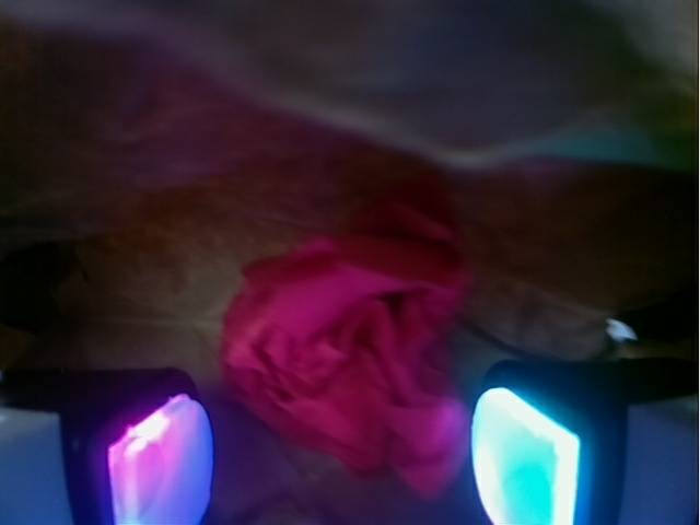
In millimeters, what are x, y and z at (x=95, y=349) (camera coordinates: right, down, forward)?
(-65, 22, 95)

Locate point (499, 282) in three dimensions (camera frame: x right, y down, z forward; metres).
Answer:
(0.041, 0.004, 0.089)

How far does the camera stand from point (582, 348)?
82 mm

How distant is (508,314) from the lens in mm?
90

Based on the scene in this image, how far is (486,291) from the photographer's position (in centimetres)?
9.0

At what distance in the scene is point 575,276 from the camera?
3.25 inches

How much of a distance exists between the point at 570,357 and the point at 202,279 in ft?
0.318

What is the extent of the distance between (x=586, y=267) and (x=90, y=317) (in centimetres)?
13.0

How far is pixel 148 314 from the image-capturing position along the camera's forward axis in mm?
100

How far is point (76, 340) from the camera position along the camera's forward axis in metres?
0.096

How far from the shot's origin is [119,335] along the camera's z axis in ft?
0.320

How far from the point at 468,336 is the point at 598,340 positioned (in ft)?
0.097

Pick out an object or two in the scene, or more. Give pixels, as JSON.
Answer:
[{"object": "red paper", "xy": [347, 361]}]

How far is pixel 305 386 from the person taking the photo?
2.88 inches

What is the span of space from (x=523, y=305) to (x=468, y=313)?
0.043 feet
